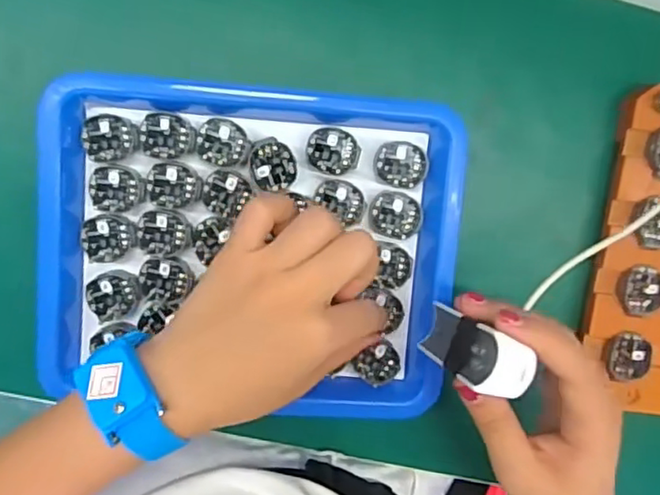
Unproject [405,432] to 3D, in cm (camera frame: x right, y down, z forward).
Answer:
(4.6, 11.2, 37.4)

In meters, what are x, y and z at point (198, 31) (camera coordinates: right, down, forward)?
(-0.070, -0.115, 0.324)

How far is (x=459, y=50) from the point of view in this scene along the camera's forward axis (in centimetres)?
33.9

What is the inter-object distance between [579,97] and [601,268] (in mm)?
99

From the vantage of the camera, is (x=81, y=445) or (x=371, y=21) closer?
(x=81, y=445)

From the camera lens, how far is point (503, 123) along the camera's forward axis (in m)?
0.353

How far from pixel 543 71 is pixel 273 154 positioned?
159 mm

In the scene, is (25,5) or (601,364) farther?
(601,364)

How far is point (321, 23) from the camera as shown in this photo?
33.2 centimetres

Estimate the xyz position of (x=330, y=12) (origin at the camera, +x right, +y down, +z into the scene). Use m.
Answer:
(0.000, -0.127, 0.331)

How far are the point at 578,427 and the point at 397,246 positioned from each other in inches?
5.08

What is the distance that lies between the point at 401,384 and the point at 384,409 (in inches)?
0.73

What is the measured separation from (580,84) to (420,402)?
202 mm

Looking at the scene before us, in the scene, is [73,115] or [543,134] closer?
[73,115]

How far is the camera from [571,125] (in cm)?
35.8

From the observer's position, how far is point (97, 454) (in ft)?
0.962

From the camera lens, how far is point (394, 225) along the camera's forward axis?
343 mm

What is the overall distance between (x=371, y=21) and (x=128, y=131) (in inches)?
5.64

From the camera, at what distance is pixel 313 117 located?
13.12 inches

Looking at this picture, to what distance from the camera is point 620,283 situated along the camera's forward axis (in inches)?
14.07

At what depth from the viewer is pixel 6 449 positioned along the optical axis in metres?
0.274
